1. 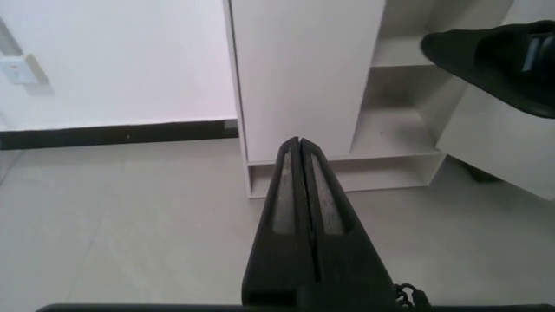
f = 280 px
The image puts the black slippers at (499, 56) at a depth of 9.6 in.
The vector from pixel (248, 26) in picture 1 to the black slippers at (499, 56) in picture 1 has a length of 9.8 in.
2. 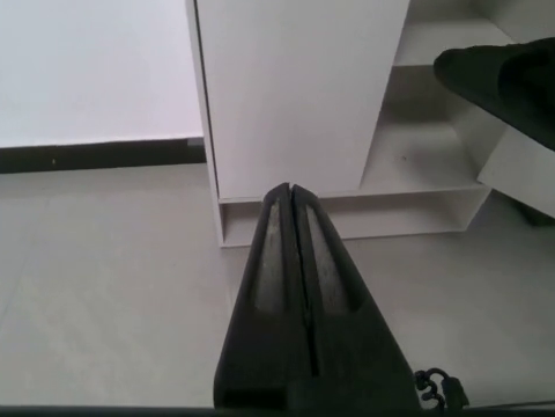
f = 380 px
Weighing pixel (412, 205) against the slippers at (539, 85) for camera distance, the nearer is the slippers at (539, 85).
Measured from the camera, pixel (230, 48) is 12.7 in away.
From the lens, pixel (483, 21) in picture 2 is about 18.2 in away.
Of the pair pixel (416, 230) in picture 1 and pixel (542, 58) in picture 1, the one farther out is pixel (416, 230) in picture 1.
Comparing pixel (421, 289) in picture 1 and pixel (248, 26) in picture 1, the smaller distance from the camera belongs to pixel (248, 26) in picture 1.
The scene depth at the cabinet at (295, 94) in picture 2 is 14.3 in.
